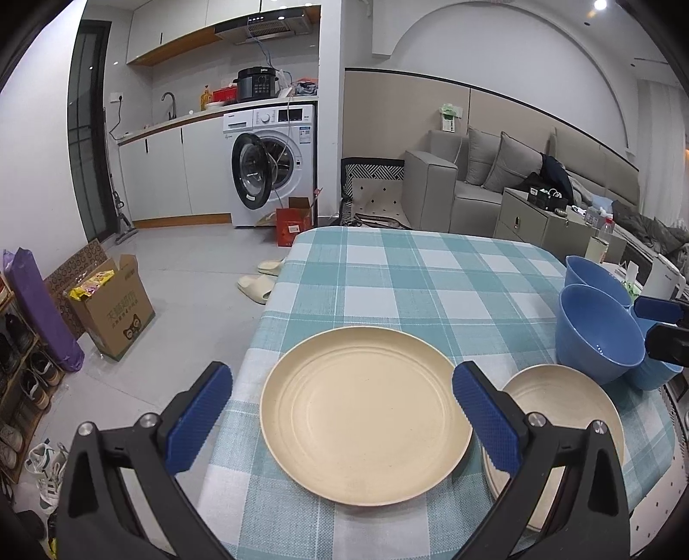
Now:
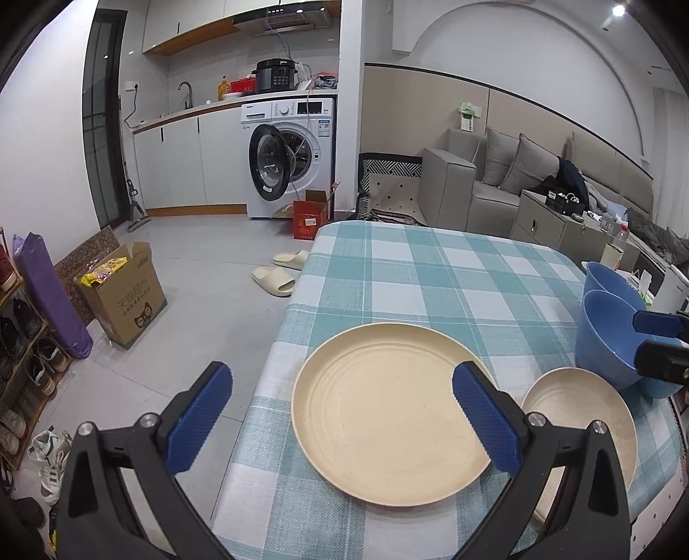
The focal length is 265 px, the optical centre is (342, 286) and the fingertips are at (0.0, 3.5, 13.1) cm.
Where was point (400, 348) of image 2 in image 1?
[370, 351]
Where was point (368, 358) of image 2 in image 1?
[338, 362]
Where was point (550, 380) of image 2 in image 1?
[528, 377]
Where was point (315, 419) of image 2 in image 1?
[284, 421]
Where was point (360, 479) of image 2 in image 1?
[329, 479]
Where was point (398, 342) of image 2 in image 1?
[369, 345]
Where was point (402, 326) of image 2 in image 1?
[372, 329]
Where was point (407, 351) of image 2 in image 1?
[376, 353]
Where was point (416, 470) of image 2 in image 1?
[385, 469]
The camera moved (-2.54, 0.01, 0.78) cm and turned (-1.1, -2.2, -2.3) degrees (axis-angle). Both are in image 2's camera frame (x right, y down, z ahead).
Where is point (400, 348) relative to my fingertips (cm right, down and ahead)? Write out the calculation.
In image 1: (370, 351)
Lens distortion: too large to triangulate
Depth ≈ 28.7 cm
Right of the camera ≈ 6.6 cm
Down from the camera ≈ 7.0 cm
From the fingertips = (right, down, depth) − fingertips = (6.6, 7.0, 28.7) − (0.0, 3.5, 13.1) = (6.6, 3.5, 15.6) cm
Between the fingers? no
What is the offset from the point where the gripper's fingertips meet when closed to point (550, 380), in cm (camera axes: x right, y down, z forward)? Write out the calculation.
In image 1: (528, 377)
Lens distortion: too large to triangulate
Depth ≈ 21.6 cm
Right of the camera ≈ 23.7 cm
Down from the camera ≈ 10.7 cm
From the fingertips = (right, down, depth) − fingertips = (23.7, 10.7, 21.6) − (0.0, 3.5, 13.1) = (23.7, 7.2, 8.5) cm
Between the fingers? no
